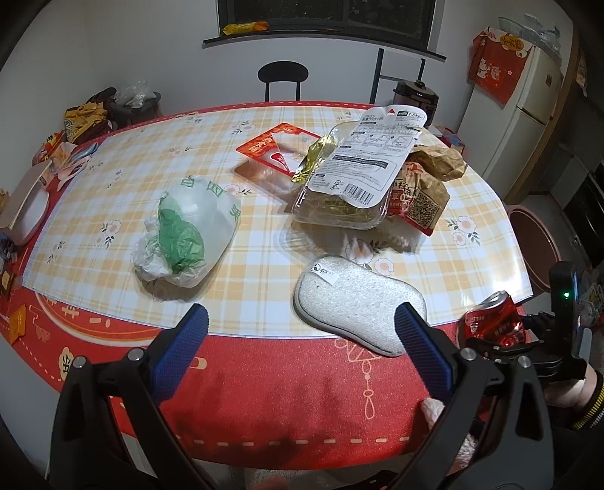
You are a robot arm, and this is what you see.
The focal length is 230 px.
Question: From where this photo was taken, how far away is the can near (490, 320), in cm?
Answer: I'd say 20 cm.

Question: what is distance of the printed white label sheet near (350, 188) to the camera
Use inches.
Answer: I'd say 9 in.

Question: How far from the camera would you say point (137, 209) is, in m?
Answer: It's 0.35 m away.

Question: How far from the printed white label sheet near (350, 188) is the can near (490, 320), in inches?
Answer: Roughly 9 in in a straight line.

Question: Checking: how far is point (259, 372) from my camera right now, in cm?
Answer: 22 cm or so.

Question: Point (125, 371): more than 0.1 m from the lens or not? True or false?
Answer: False.

